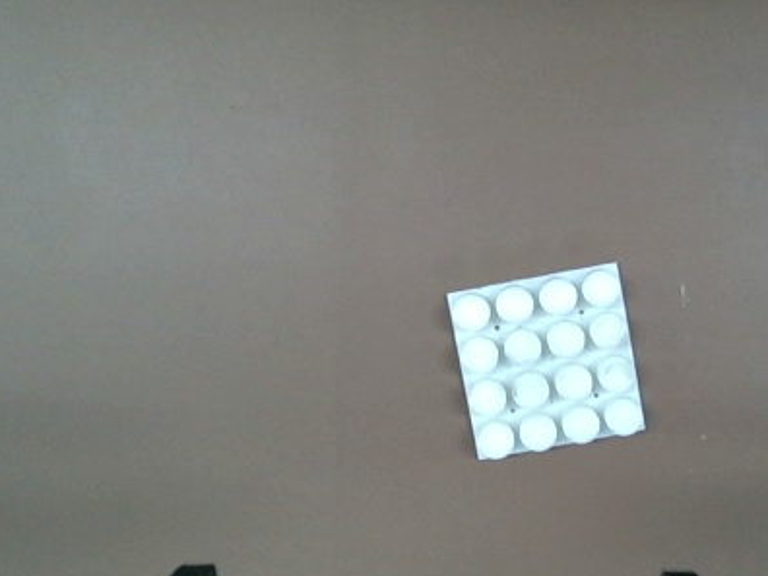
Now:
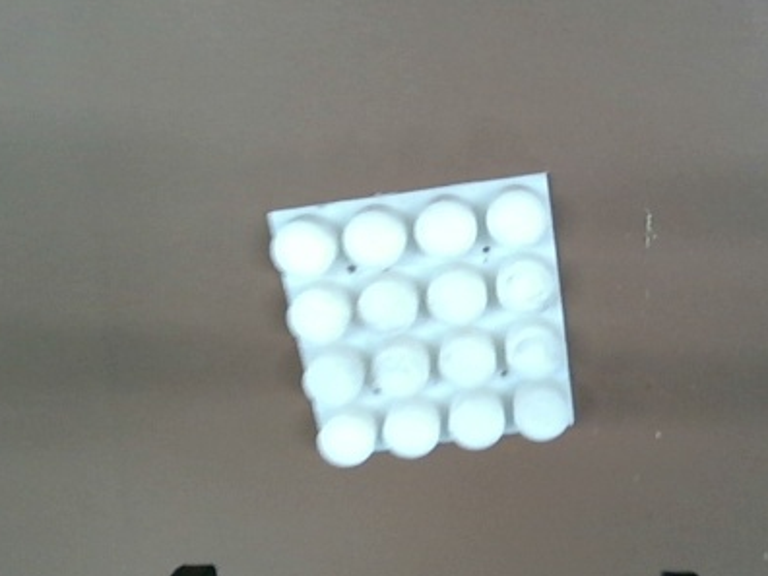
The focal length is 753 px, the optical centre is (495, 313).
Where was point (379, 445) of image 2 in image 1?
[516, 443]
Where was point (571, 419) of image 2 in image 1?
[642, 424]
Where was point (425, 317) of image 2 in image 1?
[546, 354]
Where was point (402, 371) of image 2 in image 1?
[532, 390]
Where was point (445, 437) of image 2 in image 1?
[560, 436]
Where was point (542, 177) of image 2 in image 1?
[614, 264]
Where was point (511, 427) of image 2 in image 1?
[603, 430]
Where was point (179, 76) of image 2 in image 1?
[398, 215]
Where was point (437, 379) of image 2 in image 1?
[554, 397]
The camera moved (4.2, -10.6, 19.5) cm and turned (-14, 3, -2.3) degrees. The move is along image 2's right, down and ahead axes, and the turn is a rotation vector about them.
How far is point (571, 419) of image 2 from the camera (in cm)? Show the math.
Match in image 1: (642, 424)
Lens distortion: small
With the camera's turn undone = (642, 424) rotated by (14, -3, 2.3) degrees = (600, 244)
Parallax in y = 244 - 419 = -175 px
Pixels from centre = 244 - 313 = -69 px
Depth = (focal length * move down - pixels from centre * move ahead) / parallax = (753 * (-10.6) - (-69) * 19.5) / (-175) = (-7981.8 - (-1345.5)) / (-175) = -6636.3 / (-175) = 37.9 cm
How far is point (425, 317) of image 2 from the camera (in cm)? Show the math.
Match in image 1: (546, 354)
Lens distortion: small
With the camera's turn undone = (546, 354) rotated by (14, -3, 2.3) degrees = (509, 170)
Parallax in y = 170 - 317 = -147 px
Pixels from centre = 170 - 313 = -143 px
Depth = (focal length * move down - pixels from centre * move ahead) / parallax = (753 * (-10.6) - (-143) * 19.5) / (-147) = (-7981.8 - (-2788.5)) / (-147) = -5193.3 / (-147) = 35.3 cm
